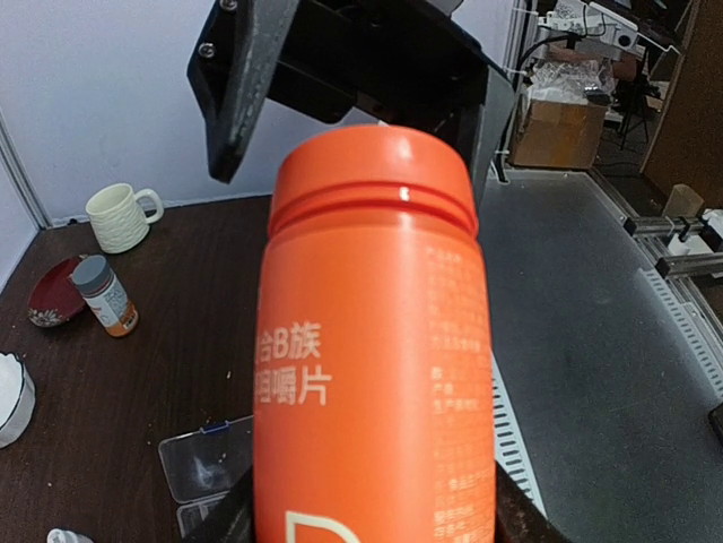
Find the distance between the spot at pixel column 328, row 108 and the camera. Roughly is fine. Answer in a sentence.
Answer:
The spot at pixel column 328, row 108 sits about 15 centimeters away.
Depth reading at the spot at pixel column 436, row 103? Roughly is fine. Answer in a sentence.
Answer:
I'd say 15 centimeters.
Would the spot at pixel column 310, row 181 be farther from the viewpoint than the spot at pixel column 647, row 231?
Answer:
No.
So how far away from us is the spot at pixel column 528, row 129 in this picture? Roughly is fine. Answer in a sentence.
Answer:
It's roughly 67 centimeters from the lens.
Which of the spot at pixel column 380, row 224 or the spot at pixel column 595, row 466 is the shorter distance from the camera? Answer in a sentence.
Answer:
I'd say the spot at pixel column 380, row 224.
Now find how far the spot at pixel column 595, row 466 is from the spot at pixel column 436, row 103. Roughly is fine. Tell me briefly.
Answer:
About 39 centimeters, straight-line.
